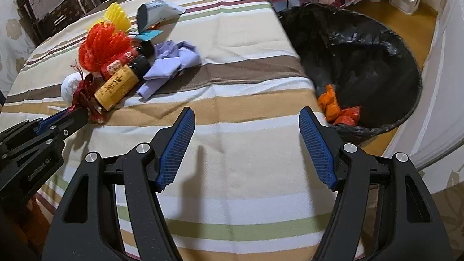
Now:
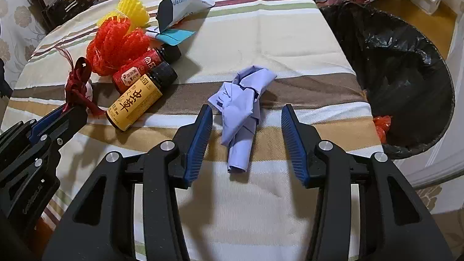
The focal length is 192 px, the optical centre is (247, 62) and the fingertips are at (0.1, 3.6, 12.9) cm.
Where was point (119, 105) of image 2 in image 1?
[104, 88]
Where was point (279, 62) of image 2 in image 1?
[230, 51]
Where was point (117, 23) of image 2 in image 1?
[104, 27]
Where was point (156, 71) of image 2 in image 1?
[134, 62]
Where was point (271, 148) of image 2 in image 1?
[217, 113]
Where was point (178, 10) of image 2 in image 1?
[152, 14]
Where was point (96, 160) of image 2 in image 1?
[87, 142]
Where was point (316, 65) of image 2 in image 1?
[261, 51]
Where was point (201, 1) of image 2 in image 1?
[172, 8]
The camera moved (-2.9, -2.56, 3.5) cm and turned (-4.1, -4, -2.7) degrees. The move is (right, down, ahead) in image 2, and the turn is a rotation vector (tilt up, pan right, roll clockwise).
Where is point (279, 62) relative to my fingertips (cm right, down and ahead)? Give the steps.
Match in image 1: (230, 51)
Lens distortion: small
Without the rotation = (230, 51) rotated by (4.1, 4, 2.7) degrees = (244, 37)
Shift in x = 244 - 279 = -35 px
Pixels from centre = 244 - 247 = -3 px
Depth = (focal length * move right - pixels from centre * move ahead) / shift = (192 * (-2.9) - (-3) * 3.5) / (-35) = (-556.8 - (-10.5)) / (-35) = -546.3 / (-35) = 15.6 cm
Right of the camera = (x - centre x) * depth / focal length = (279 - 247) * 15.6 / 192 = 2.6 cm
Down from the camera = (y - centre y) * depth / focal length = (62 - 62) * 15.6 / 192 = 0.0 cm
Offset = (right, down, depth) - fingertips = (2.6, 0.0, 15.6) - (0.1, 3.6, 12.9) = (2.5, -3.6, 2.7) cm
Between the fingers? no
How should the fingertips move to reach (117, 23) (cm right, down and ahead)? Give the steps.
Match in image 1: (104, 27)
Lens distortion: too large to triangulate
Estimated depth ≈ 15.7 cm
Right of the camera ≈ -13.0 cm
Down from the camera ≈ -3.9 cm
Offset = (right, down, depth) - fingertips = (-13.0, -3.9, 15.7) - (0.1, 3.6, 12.9) = (-13.1, -7.5, 2.8) cm
Between the fingers? no
